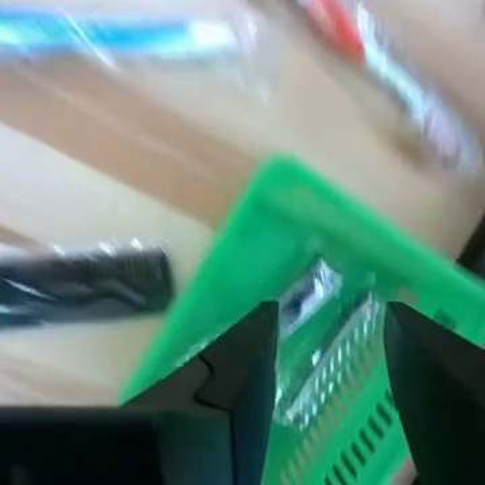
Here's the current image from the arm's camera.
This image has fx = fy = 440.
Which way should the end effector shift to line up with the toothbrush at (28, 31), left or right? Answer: left
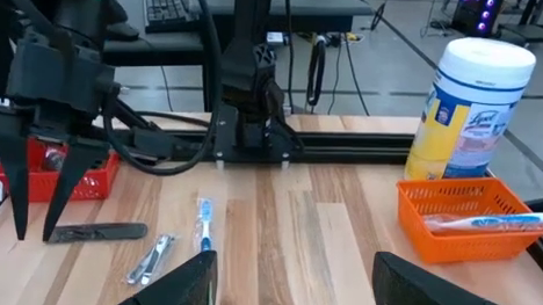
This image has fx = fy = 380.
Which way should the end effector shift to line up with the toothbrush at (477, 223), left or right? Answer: right
